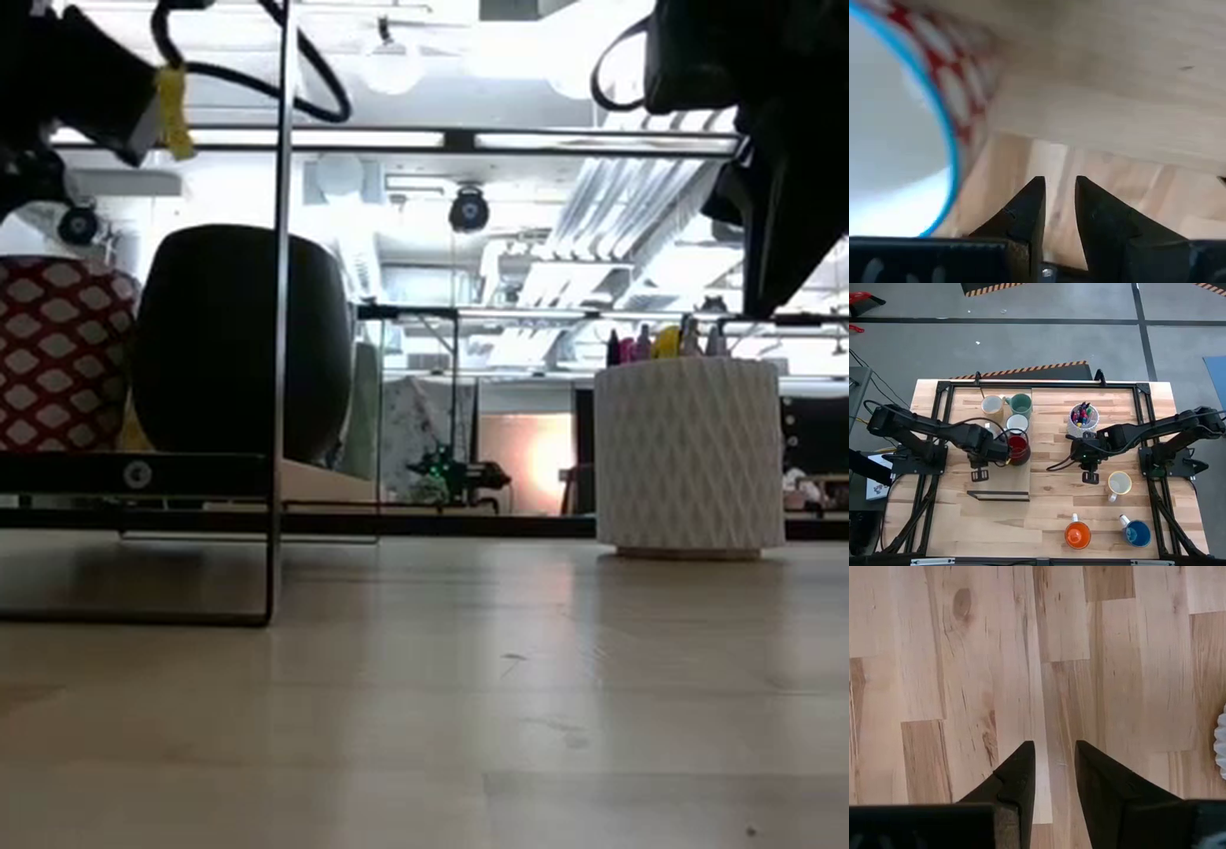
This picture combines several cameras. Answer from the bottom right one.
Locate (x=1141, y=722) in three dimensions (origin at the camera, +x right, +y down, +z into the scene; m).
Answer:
(0.091, 0.014, 0.227)

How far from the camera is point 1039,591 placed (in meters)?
0.23

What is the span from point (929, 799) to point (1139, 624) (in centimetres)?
24.6

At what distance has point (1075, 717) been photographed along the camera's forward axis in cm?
22.8

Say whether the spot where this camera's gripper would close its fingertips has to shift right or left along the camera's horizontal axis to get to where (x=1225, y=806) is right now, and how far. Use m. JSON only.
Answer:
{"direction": "right", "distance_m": 0.019}

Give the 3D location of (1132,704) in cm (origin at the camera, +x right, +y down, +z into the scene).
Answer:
(8.4, -0.2, 22.7)

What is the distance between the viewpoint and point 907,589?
230 millimetres

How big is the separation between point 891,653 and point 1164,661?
246 millimetres

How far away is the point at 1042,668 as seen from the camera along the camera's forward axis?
0.23 meters

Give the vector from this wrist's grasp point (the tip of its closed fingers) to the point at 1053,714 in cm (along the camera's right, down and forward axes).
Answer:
(0.6, -1.3, 11.9)

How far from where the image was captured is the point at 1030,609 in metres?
0.23

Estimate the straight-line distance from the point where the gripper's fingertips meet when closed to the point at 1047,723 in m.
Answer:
0.12

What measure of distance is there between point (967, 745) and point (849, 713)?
0.12 meters

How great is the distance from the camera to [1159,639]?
0.23 metres

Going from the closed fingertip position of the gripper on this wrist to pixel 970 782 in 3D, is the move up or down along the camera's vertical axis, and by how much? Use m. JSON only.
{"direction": "down", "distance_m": 0.049}

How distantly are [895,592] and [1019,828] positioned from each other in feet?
0.82

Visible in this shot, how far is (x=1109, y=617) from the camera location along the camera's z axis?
0.742 ft

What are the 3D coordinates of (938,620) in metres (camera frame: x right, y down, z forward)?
(-0.090, -0.079, 0.229)

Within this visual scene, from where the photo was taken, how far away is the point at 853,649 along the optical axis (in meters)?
0.23

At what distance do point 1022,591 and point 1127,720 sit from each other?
0.15 m

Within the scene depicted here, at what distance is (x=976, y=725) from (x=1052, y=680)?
8.0 centimetres

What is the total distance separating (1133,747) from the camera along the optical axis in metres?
0.23
